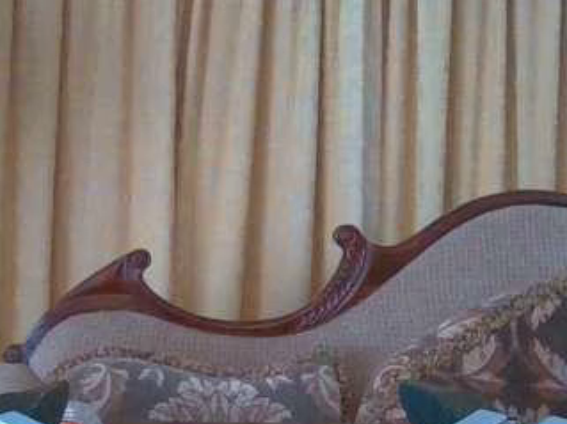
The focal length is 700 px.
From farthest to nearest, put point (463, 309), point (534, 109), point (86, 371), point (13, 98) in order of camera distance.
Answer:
point (534, 109)
point (13, 98)
point (463, 309)
point (86, 371)

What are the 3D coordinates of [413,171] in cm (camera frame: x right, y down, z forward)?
(44.2, -14.0, 250.0)

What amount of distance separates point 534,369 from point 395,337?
33.1 cm

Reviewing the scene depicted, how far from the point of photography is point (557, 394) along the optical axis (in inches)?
64.75

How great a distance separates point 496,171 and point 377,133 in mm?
449

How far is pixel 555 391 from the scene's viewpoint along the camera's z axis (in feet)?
5.404

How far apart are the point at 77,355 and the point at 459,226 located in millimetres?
1060

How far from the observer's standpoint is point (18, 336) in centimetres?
225.1

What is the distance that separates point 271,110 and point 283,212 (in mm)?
348

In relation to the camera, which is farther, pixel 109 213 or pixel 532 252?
pixel 109 213

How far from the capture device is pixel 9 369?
1.667 m

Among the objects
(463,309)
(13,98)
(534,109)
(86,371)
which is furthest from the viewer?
(534,109)

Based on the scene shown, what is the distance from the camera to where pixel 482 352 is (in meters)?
1.666

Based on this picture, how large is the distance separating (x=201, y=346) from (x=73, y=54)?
3.750ft

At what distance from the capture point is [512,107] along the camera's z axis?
2.566 m

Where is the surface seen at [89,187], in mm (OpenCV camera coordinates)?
(-655, -85, 2316)

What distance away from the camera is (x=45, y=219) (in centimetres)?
227.4

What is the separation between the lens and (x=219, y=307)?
7.766 feet

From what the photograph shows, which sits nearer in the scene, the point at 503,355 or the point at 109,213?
the point at 503,355

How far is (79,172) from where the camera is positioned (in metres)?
2.308

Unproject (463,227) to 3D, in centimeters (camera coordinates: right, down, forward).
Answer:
(47.6, 4.4, 195.0)

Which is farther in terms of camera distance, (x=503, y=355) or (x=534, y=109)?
(x=534, y=109)

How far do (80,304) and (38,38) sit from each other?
39.63 inches
